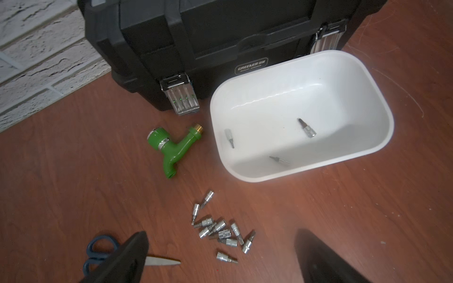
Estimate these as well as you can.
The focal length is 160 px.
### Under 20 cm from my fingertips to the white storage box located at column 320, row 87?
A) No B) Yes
A

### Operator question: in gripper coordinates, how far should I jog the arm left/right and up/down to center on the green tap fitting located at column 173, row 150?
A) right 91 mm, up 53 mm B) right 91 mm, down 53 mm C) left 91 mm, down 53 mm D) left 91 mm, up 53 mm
C

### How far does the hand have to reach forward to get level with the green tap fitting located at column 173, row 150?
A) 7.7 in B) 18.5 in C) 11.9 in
A

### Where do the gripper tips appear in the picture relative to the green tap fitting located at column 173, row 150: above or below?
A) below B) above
A

